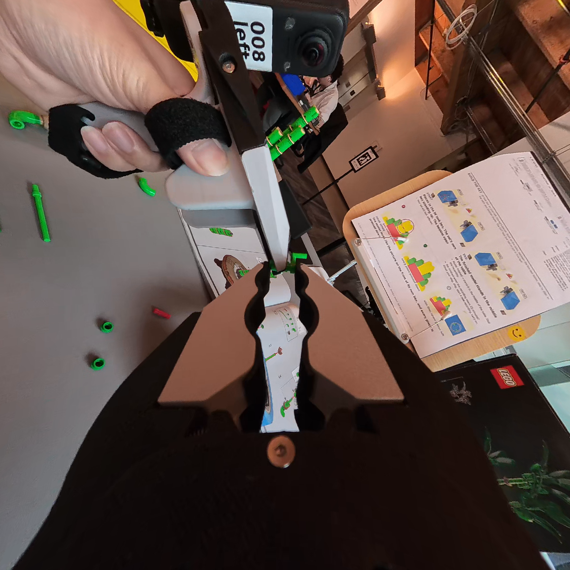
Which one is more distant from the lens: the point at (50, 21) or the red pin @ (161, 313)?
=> The red pin @ (161, 313)
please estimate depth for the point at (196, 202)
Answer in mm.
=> 128 mm
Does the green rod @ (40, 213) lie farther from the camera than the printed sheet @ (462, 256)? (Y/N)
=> N
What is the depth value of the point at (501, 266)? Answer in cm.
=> 41.7 cm
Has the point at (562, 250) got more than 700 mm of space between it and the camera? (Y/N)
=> N
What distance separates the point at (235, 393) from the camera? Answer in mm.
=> 68 mm
